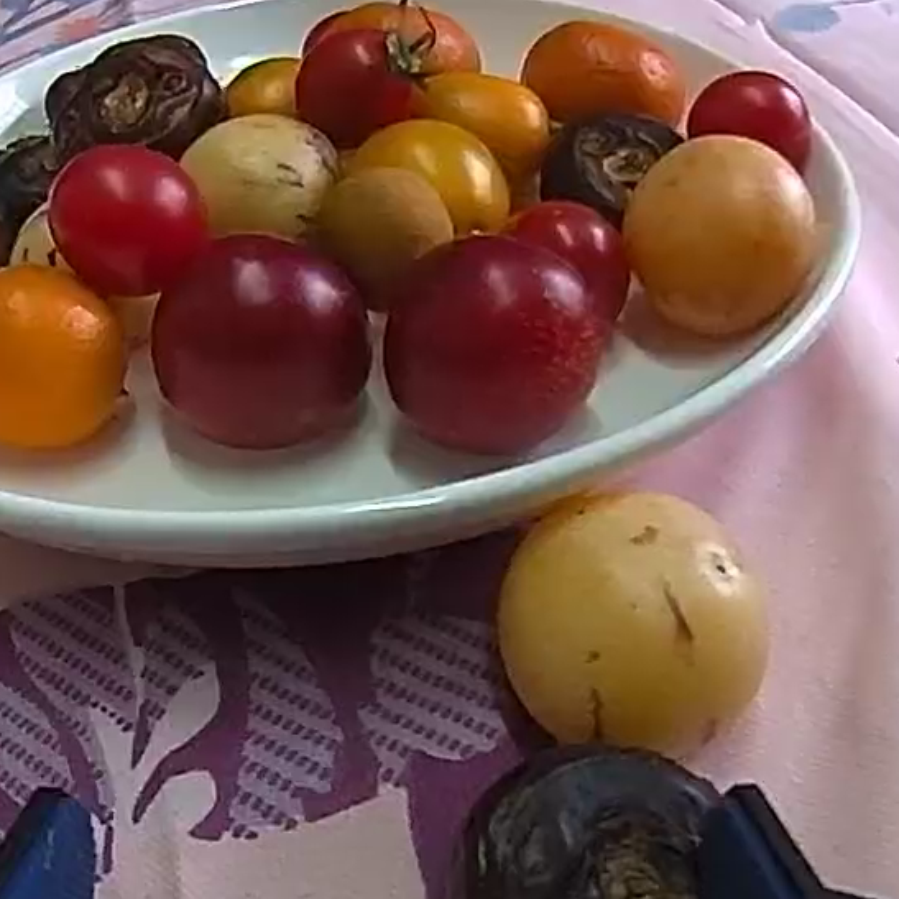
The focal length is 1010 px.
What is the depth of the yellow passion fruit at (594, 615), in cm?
14.9
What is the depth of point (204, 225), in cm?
18.8
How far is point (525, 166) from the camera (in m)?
0.231
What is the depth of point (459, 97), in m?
0.229
